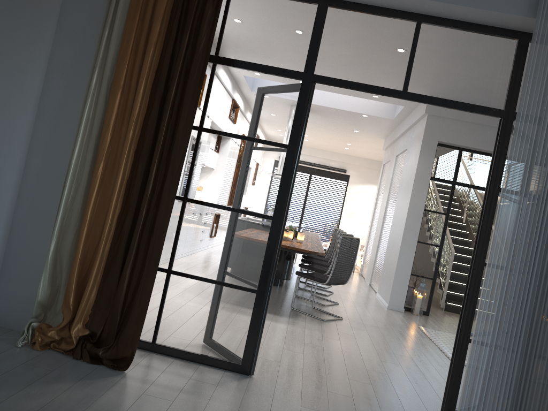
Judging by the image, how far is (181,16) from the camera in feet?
10.3

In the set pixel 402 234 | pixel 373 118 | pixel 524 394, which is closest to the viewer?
pixel 524 394

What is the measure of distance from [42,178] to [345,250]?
3.51 meters

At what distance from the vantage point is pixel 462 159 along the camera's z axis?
751 centimetres

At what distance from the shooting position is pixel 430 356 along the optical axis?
193 inches

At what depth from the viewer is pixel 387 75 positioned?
3303mm

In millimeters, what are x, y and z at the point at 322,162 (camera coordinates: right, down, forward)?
(1617, -1006, 15839)

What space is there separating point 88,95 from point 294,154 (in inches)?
56.3

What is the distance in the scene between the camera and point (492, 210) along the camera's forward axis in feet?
10.5

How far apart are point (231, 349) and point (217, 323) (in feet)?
0.67

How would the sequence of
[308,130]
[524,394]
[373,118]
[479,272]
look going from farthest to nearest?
[308,130]
[373,118]
[479,272]
[524,394]

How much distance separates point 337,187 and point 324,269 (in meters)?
9.56

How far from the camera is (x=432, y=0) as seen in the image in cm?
308

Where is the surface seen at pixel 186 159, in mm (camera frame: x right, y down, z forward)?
(-625, -238, 3388)

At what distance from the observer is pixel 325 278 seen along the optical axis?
582 cm

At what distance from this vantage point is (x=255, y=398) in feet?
9.61

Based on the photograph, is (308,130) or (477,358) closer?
(477,358)

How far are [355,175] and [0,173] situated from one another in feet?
44.2

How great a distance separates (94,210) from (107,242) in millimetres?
229

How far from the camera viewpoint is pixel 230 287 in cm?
332

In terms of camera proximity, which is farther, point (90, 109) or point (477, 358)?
point (90, 109)

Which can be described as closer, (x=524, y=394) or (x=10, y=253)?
(x=524, y=394)

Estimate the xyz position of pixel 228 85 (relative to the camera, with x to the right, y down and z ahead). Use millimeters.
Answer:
(-323, -769, 3387)
